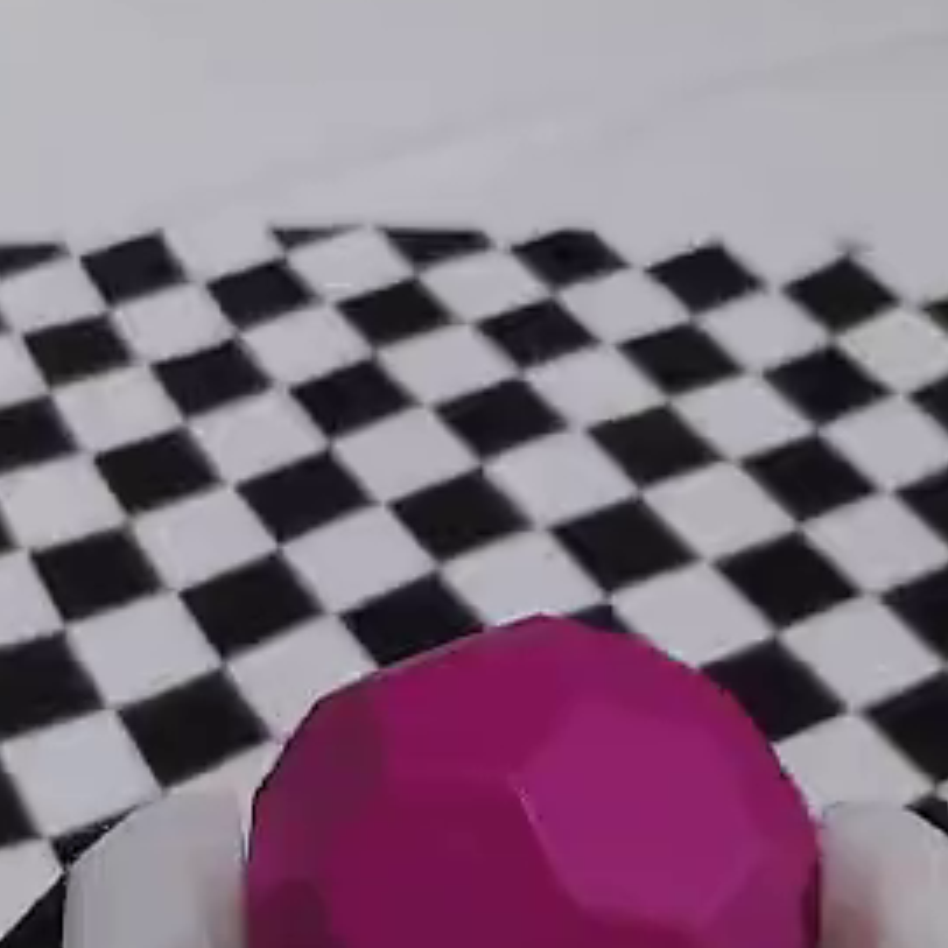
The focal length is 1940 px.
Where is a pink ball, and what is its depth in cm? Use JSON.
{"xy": [536, 872], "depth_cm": 11.0}
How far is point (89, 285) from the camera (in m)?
0.372
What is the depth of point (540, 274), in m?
0.385
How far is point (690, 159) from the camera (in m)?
0.424
